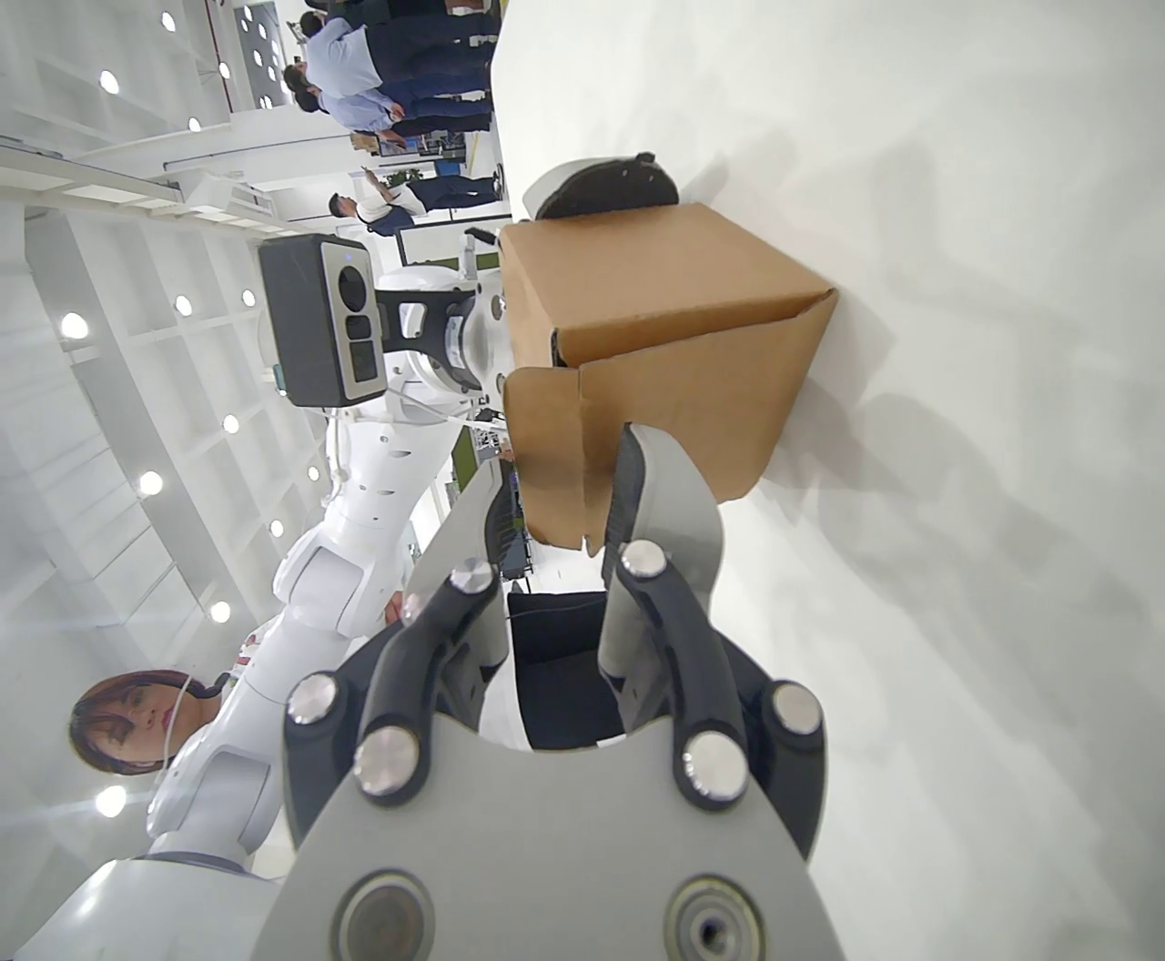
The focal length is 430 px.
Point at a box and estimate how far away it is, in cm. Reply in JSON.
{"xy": [669, 318], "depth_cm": 11.1}
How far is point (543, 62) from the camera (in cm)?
28.9
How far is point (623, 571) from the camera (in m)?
0.084
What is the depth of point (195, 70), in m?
4.403
